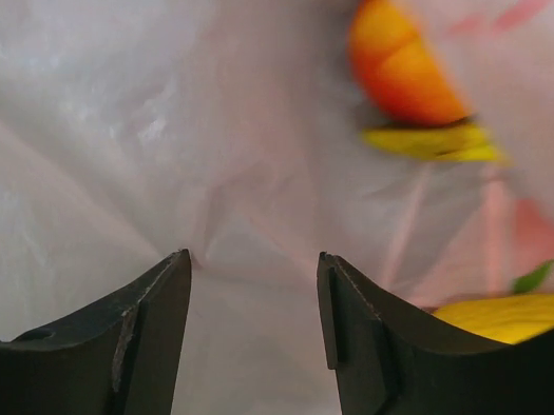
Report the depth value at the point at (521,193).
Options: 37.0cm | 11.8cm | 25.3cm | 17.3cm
25.3cm
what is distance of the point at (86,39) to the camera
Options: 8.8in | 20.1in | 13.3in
8.8in
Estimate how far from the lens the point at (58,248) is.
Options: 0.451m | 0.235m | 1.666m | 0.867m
0.235m
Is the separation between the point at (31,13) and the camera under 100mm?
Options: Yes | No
No
